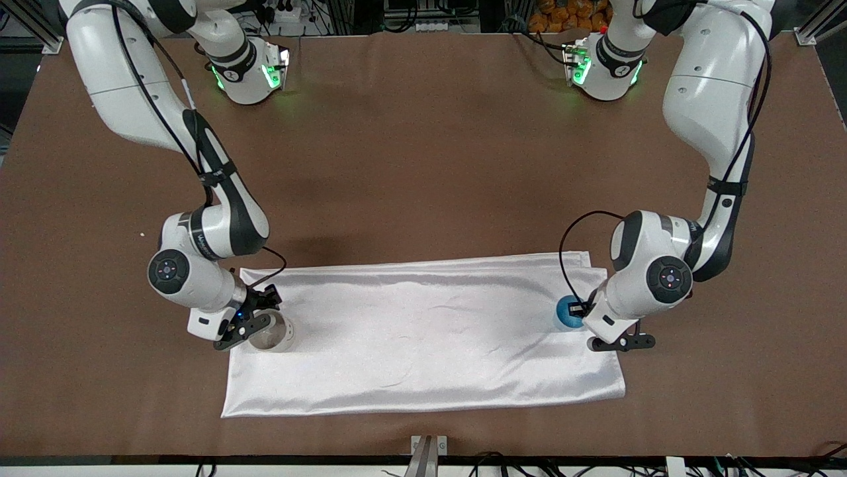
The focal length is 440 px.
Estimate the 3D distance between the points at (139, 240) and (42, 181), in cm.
35.2
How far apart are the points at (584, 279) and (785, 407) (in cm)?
50.4
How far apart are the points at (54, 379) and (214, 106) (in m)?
0.800
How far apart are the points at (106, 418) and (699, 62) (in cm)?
134.1
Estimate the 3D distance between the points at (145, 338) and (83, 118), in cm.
70.8
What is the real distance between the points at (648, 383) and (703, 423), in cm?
13.3
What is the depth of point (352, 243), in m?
1.123
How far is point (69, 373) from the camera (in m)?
1.023
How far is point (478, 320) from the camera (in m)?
1.038
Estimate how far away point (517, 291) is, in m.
1.062
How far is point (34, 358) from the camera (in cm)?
103.9
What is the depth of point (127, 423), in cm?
98.3
